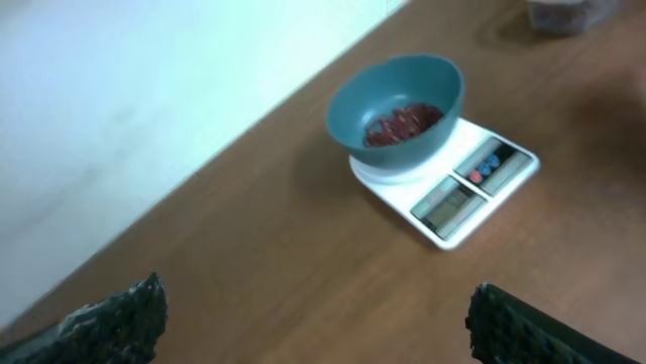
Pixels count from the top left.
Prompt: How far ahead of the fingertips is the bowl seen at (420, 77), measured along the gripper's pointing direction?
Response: 38.8 centimetres

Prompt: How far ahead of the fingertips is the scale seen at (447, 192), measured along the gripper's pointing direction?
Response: 26.9 centimetres

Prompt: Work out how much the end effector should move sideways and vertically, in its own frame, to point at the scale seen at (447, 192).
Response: Right by 14.5 centimetres, then down by 10.7 centimetres

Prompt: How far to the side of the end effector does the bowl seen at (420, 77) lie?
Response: Right by 13.0 centimetres

